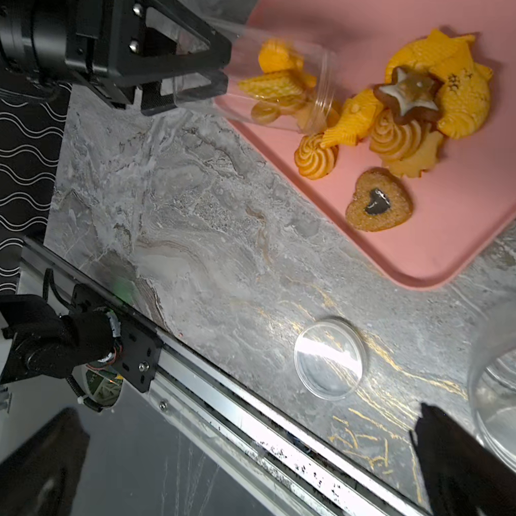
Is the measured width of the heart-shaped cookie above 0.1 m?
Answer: no
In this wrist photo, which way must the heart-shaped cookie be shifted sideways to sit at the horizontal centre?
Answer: left
